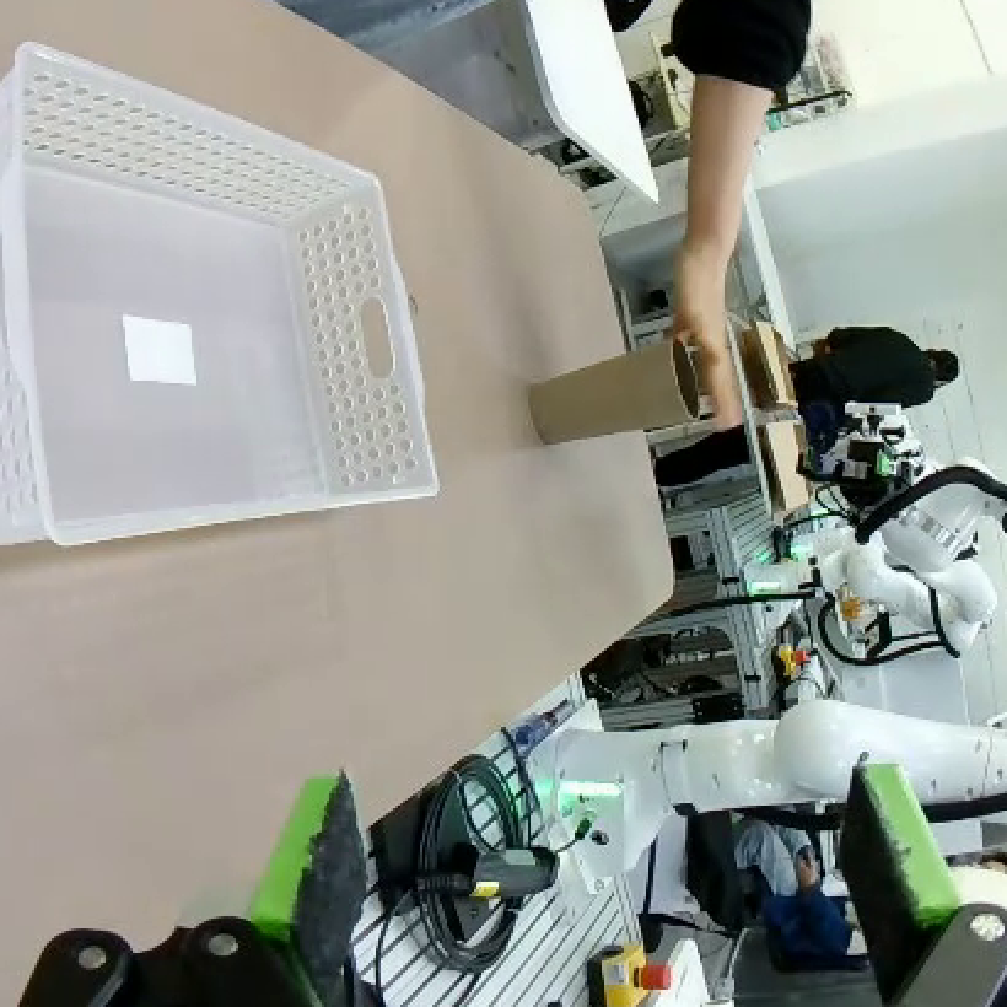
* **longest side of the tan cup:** 171 mm
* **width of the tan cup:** 72 mm
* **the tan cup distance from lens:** 841 mm
